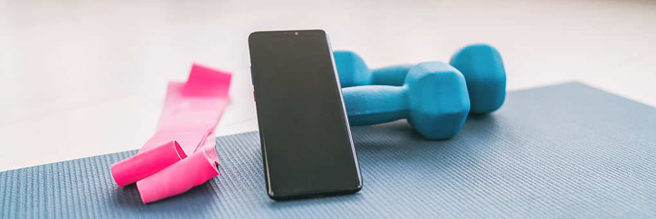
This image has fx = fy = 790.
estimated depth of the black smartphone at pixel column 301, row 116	69.5 cm
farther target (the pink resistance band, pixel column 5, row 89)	pixel column 5, row 89
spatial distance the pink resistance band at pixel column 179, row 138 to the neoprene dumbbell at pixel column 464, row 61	30.0 cm
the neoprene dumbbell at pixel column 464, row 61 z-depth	81.5 cm
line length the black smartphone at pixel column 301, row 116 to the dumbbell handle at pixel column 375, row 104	9.7 cm
